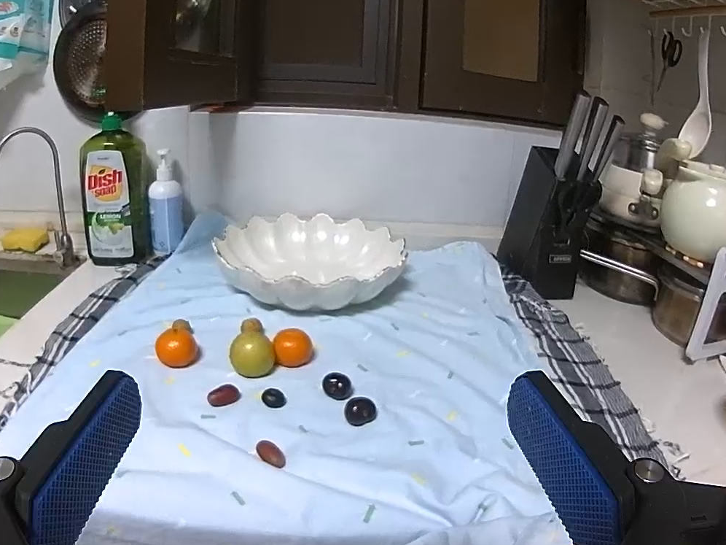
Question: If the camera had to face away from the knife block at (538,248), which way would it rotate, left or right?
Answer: Left.

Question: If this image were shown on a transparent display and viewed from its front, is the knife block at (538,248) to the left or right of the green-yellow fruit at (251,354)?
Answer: Right.

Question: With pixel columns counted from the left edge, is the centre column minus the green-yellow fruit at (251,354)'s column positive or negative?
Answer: Positive.

